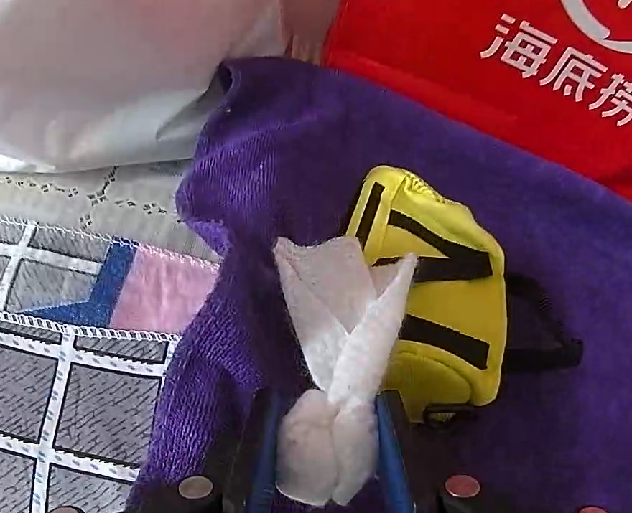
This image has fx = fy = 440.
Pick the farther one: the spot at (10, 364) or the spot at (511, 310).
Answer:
The spot at (511, 310)
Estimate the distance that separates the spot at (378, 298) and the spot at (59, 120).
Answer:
13.2 centimetres
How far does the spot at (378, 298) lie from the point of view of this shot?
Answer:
12.8 centimetres
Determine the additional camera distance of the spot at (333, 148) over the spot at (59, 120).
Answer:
4.7 centimetres
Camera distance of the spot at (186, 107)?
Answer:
16.7 centimetres
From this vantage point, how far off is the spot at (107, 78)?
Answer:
13.4 centimetres
